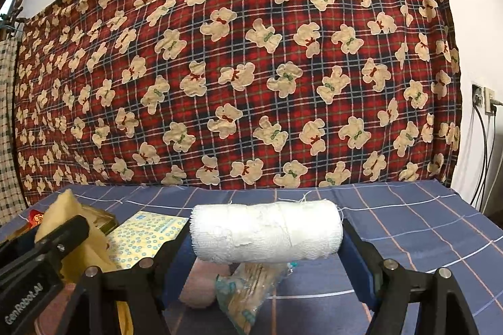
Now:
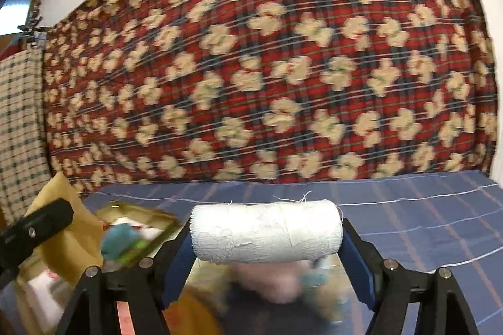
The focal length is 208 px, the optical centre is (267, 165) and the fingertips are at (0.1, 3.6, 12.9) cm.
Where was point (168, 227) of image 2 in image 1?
[104, 227]
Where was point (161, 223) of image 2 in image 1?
[104, 223]
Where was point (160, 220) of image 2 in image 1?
[102, 221]
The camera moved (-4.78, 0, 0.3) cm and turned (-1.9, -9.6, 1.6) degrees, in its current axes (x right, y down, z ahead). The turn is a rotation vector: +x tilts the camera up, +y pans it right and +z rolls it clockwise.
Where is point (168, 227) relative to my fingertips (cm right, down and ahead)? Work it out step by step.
In image 1: (104, 227)
Lens distortion: too large to triangulate
Depth by eye ~ 23.9 cm
Right of the camera ~ -12.8 cm
Down from the camera ~ 8.0 cm
From the fingertips = (right, down, depth) - fingertips = (-12.8, 8.0, 23.9) - (0.1, 3.6, 12.9) = (-12.9, 4.4, 11.0) cm
Between the fingers? no
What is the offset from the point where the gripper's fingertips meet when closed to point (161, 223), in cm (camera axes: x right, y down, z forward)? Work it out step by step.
In image 1: (104, 223)
Lens distortion: too large to triangulate
Depth by eye ~ 29.3 cm
Right of the camera ~ -16.9 cm
Down from the camera ~ 9.2 cm
From the fingertips = (right, down, depth) - fingertips = (-16.9, 9.2, 29.3) - (0.1, 3.6, 12.9) = (-17.0, 5.6, 16.4) cm
Between the fingers? no
